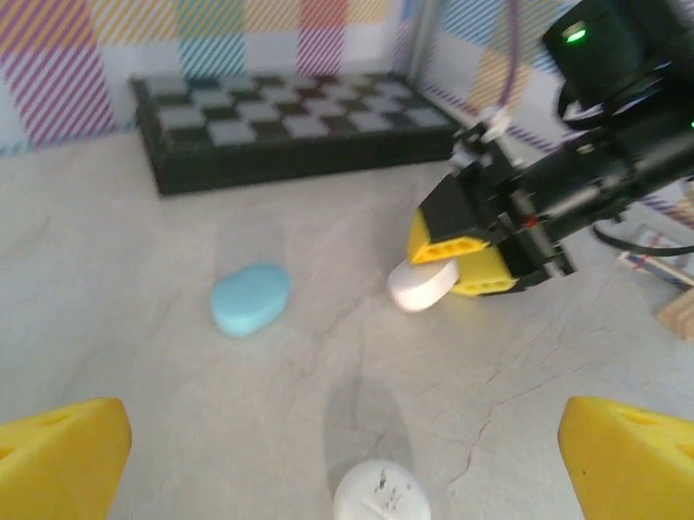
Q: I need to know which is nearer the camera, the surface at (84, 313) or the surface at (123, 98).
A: surface at (84, 313)
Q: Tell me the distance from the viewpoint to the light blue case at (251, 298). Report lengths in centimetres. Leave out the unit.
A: 28.9
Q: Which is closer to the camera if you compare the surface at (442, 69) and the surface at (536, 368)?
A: surface at (536, 368)
